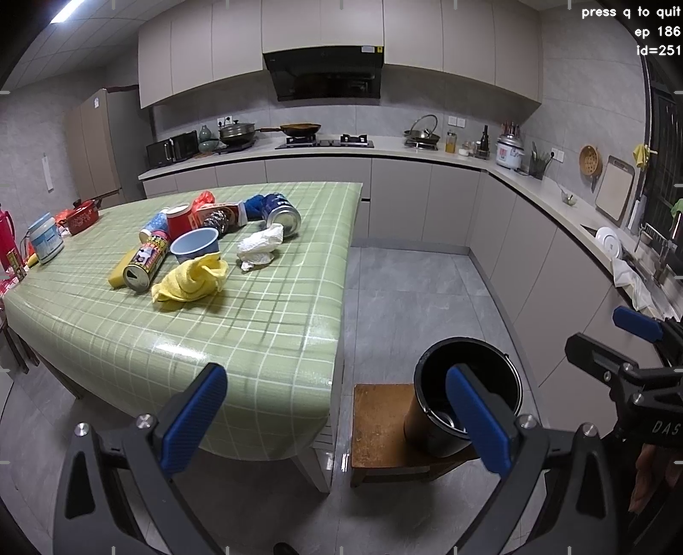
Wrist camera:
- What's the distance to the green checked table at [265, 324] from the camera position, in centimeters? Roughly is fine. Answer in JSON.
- {"estimate_cm": 29}
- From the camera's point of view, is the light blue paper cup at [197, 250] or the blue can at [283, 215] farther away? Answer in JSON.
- {"estimate": "blue can"}
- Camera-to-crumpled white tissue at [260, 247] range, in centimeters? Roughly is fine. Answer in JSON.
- {"estimate_cm": 37}
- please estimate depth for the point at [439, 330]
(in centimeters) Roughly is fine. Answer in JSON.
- {"estimate_cm": 137}
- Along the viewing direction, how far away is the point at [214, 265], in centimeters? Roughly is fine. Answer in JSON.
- {"estimate_cm": 31}
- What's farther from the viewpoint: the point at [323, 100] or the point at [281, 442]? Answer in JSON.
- {"estimate": "point at [323, 100]"}
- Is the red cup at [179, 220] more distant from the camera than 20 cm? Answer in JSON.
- {"estimate": true}
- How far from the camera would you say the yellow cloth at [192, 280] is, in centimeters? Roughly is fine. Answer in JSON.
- {"estimate_cm": 29}
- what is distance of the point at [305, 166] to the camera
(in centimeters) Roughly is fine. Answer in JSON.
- {"estimate_cm": 165}
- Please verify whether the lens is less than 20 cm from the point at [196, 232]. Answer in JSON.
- {"estimate": false}
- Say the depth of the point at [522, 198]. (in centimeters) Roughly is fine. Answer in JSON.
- {"estimate_cm": 108}
